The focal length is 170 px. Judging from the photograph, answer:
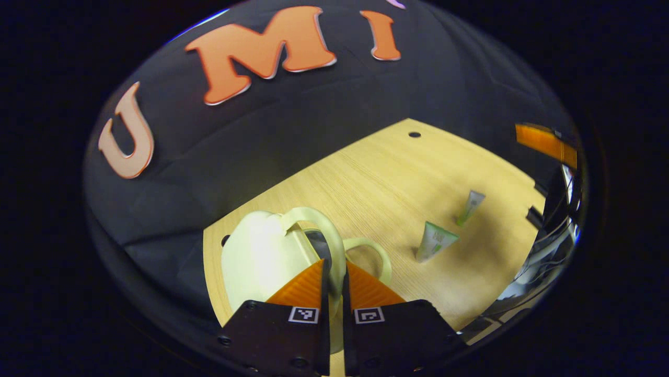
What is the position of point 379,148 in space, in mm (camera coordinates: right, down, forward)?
(128, -136, 441)

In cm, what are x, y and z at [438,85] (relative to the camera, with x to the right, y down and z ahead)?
(40.5, -46.6, 42.3)

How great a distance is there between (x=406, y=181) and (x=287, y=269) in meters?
0.31

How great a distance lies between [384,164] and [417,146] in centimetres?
12.3

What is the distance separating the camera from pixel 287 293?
2.94 inches

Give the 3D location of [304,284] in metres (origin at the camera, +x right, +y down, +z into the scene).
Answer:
(-0.018, 0.064, 0.086)

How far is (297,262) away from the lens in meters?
0.12

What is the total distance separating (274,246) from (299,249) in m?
0.02

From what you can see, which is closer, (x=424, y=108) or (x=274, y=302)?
(x=274, y=302)

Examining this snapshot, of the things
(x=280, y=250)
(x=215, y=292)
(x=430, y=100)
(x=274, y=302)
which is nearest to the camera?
(x=274, y=302)

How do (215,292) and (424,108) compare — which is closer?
(215,292)

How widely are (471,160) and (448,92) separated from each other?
409 millimetres

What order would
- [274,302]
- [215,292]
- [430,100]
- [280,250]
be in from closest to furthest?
[274,302]
[280,250]
[215,292]
[430,100]

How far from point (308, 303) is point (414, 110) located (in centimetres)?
71.5

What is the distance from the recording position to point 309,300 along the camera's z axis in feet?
0.23

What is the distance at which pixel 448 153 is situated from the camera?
1.157 feet

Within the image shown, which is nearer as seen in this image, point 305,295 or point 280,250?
point 305,295

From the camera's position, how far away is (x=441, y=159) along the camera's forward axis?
13.61 inches

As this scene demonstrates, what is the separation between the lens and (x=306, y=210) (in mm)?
129

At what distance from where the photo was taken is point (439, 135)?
0.41 metres

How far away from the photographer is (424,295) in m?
0.18

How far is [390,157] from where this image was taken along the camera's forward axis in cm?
40.3

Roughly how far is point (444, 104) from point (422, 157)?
42.8 centimetres
